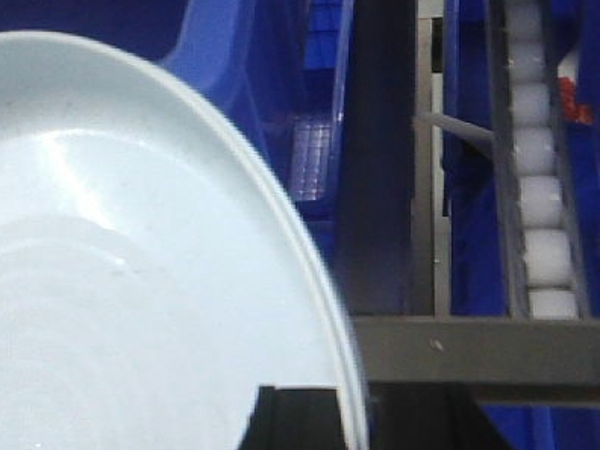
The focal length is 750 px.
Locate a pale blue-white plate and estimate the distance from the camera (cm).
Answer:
[70,337], 15.4 cm

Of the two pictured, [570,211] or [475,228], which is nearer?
[570,211]

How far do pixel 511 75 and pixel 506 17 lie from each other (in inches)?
2.19

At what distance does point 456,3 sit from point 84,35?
2.553ft

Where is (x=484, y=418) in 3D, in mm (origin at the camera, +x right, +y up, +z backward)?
(24, -26, -99)

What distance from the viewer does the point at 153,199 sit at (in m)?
0.15

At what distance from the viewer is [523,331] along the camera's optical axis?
346mm

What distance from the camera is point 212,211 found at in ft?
0.46

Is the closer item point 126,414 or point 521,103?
point 126,414

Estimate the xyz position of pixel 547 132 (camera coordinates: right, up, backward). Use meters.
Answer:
(0.146, 0.054, -0.436)

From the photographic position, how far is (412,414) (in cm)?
10.2

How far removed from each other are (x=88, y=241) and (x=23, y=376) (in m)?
0.03

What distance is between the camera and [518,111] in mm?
448

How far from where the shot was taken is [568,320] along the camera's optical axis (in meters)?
0.34

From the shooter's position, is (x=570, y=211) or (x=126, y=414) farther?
(x=570, y=211)

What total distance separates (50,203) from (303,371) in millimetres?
67

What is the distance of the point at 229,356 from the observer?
137mm

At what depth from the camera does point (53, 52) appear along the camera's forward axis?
5.71 inches
